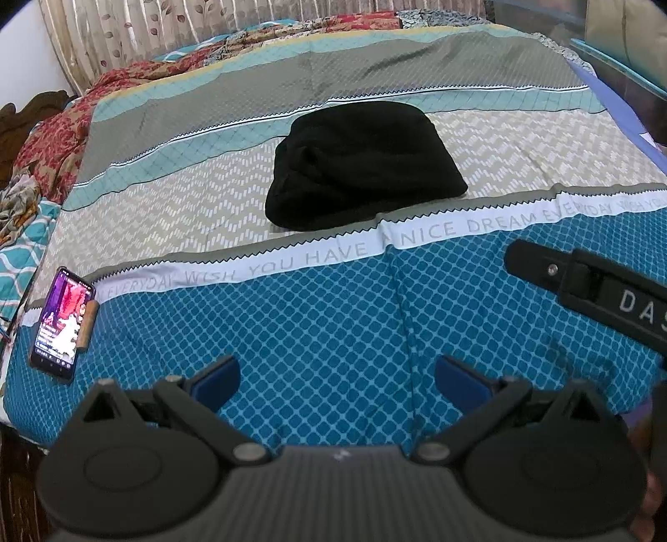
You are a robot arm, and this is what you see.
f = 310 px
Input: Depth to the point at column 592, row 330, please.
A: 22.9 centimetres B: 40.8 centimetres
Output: A: 22.9 centimetres
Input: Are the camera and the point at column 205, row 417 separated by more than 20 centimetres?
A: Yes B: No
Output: B: No
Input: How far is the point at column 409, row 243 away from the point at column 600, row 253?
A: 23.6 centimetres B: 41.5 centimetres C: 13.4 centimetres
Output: A: 23.6 centimetres
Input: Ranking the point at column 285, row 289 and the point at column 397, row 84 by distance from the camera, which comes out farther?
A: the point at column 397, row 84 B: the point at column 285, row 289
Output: A: the point at column 397, row 84
